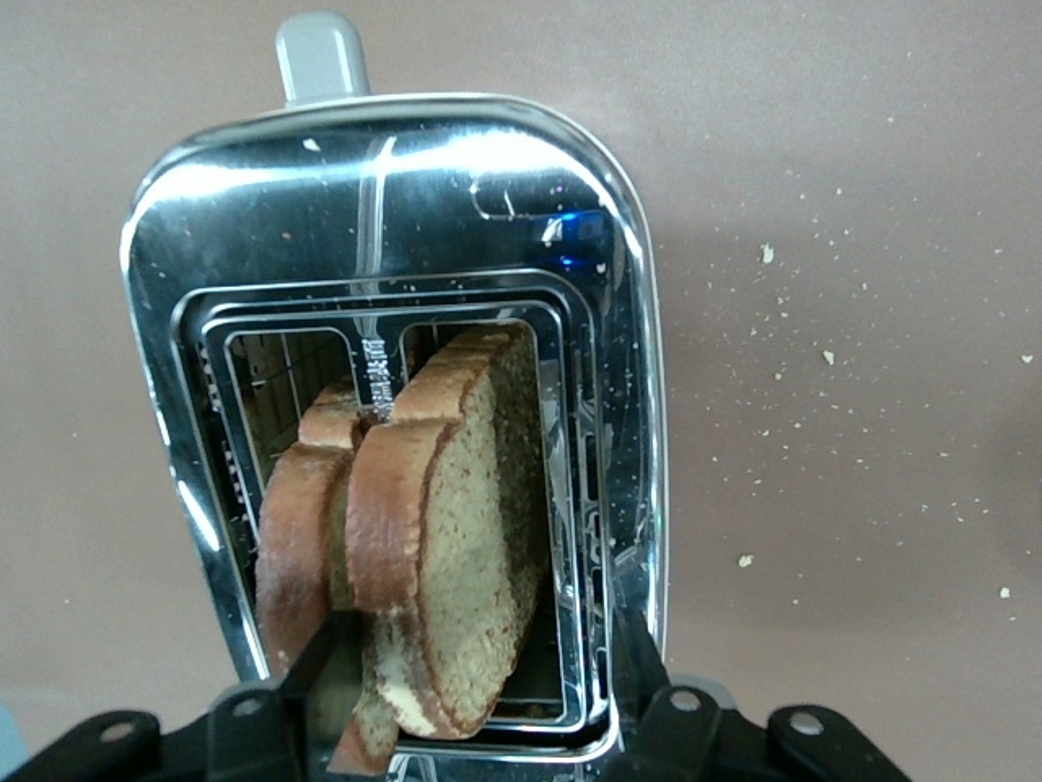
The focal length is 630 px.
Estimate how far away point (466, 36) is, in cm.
30.5
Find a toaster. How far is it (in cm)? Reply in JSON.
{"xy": [313, 243], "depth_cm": 16.1}
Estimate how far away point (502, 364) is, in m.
0.182
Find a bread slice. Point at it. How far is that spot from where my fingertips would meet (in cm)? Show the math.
Where the fingertips would meet: pixel (486, 636), depth ≈ 16.4 cm
Bread slice: pixel (446, 509), depth ≈ 15.3 cm
Forward = object depth - fingertip depth = 15.3 - 16.4 = -1.1 cm
Right of the fingertips ≈ -0.9 cm
Down from the fingertips ≈ -3.5 cm
Total distance = sqrt(forward^2 + right^2 + down^2) = sqrt((-1.1)^2 + (-0.9)^2 + (-3.5)^2) = 3.8 cm
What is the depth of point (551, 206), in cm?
15.2
